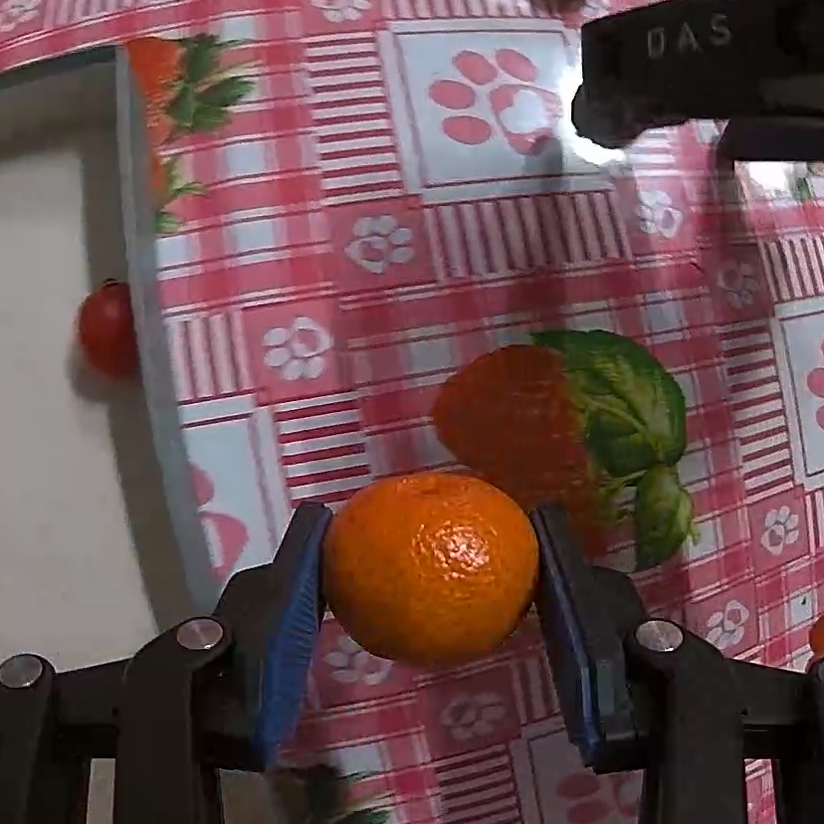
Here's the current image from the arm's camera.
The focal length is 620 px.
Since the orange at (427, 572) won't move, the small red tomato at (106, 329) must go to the right in the image to meet it.
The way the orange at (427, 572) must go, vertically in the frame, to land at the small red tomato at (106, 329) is up.
